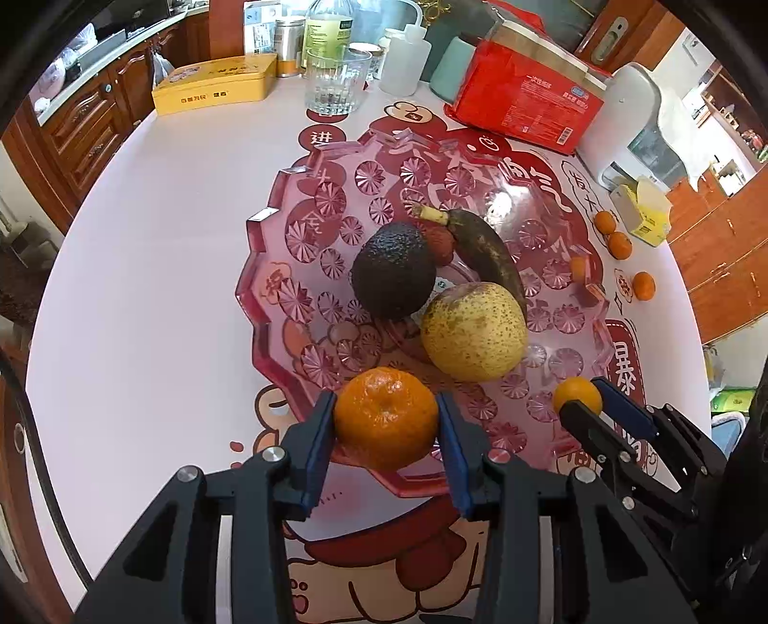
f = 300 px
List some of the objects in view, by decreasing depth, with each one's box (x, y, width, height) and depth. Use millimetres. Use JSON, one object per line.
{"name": "dark banana", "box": [413, 204, 114, 117], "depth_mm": 221}
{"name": "dark avocado", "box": [352, 223, 84, 97], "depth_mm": 178}
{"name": "pink plastic fruit tray", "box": [236, 130, 376, 367], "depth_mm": 169}

